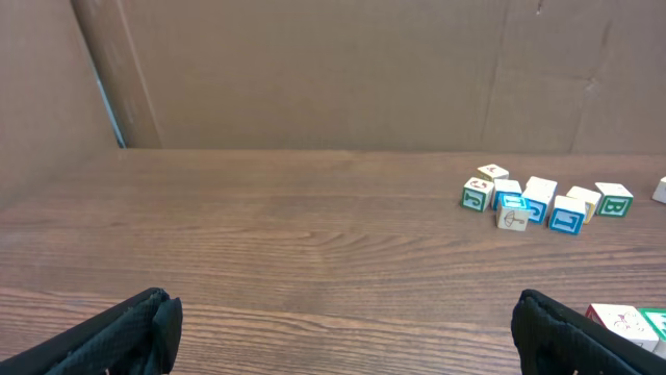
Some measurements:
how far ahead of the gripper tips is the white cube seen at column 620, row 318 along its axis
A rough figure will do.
About 0.11 m

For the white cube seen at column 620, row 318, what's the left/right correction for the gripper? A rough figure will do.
Right by 0.21 m

